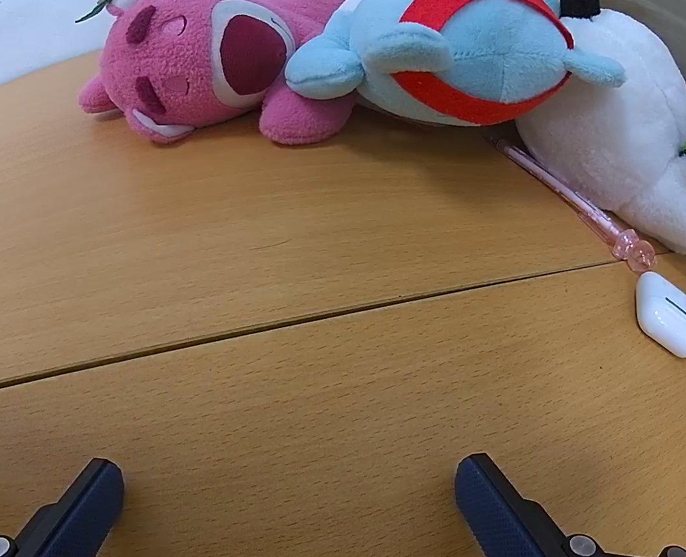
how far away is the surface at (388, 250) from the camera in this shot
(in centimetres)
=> about 17.7 cm
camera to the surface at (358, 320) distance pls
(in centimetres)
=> about 14.6 cm
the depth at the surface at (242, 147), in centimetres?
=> about 24.1 cm
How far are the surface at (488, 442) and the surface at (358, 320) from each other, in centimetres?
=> about 6.3 cm
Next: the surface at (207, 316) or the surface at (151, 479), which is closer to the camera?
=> the surface at (151, 479)
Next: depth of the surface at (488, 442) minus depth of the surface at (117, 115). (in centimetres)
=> about -17.8 cm
